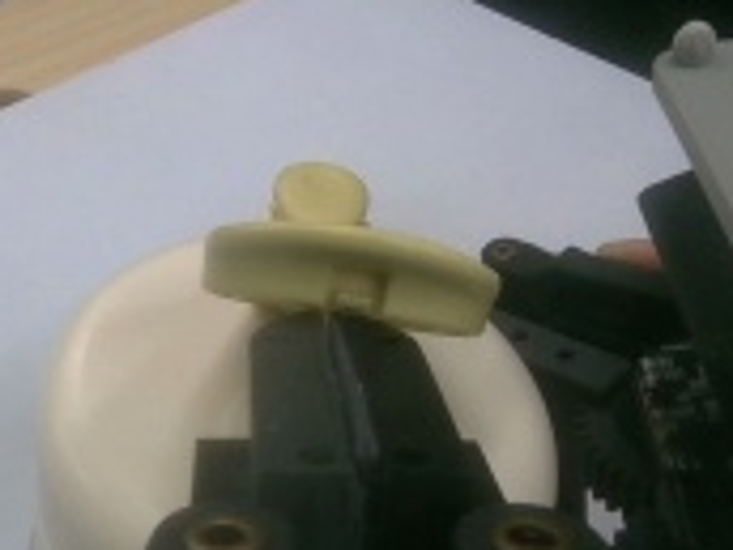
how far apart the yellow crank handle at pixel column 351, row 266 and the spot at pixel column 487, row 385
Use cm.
4.0
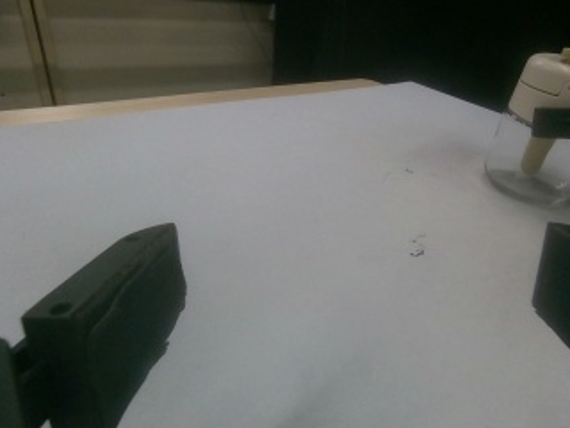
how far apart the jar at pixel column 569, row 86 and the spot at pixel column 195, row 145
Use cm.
31.2
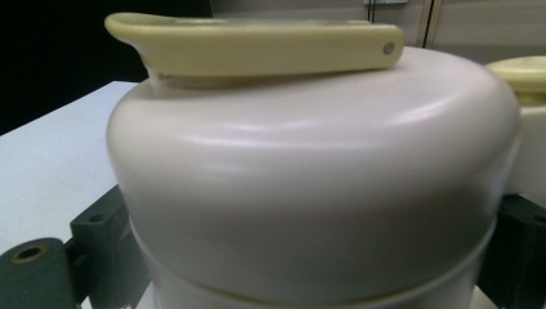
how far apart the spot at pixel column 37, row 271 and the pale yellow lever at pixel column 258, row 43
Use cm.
5.9
